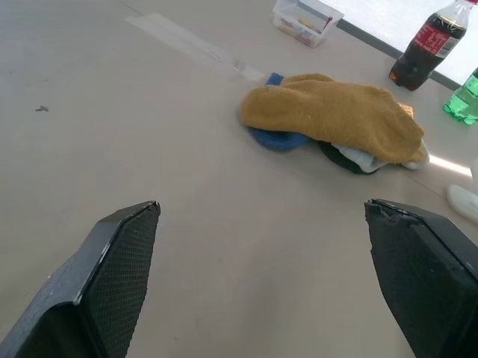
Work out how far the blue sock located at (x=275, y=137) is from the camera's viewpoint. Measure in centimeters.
The blue sock located at (x=275, y=137) is at a depth of 28.5 centimeters.
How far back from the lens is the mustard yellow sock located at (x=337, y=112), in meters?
Seen from the camera, the mustard yellow sock located at (x=337, y=112) lies at a depth of 0.279 meters.
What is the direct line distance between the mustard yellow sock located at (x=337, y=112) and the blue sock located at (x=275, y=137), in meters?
Straight-line distance, the mustard yellow sock located at (x=337, y=112) to the blue sock located at (x=275, y=137): 0.063 meters.
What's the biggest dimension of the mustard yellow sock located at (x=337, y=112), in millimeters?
In the real world, the longest dimension of the mustard yellow sock located at (x=337, y=112) is about 174 millimeters.
